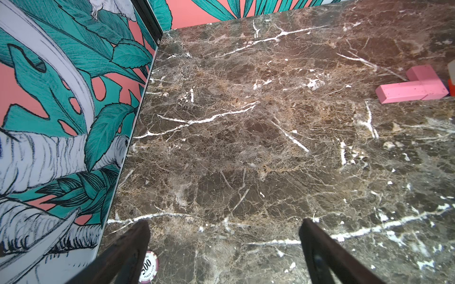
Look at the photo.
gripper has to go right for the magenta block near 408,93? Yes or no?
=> Yes.
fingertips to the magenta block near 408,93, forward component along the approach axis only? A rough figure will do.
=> Roughly 8 inches.
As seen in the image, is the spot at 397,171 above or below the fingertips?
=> Above.
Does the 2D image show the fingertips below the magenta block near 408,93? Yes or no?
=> Yes.
